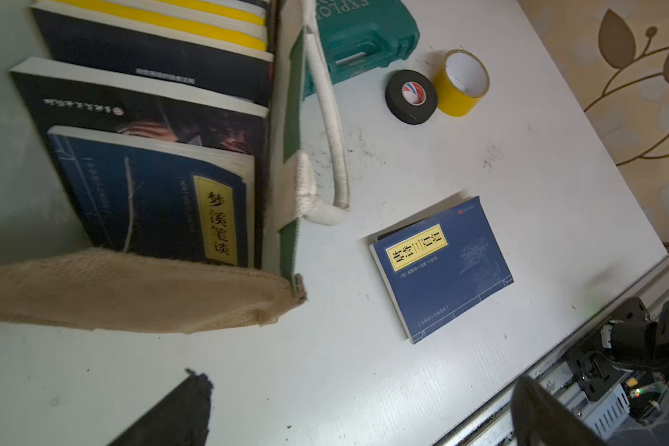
Operator: Should the gripper go down or up in the frame to narrow its gap to the navy book at (87, 38)?
Robot: up
Operator: Hey, is the canvas bag at (97, 288) more than 30 cm away from the gripper's fingertips if you measure in a straight line?
Robot: No.
Operator: Along the image's horizontal axis, which side of the jaws does the navy book at (87, 38) fall on?
Robot: left
Operator: Assess: does a 42 cm forward motion of the gripper take the fingertips past the navy book at (87, 38)?
Robot: Yes.
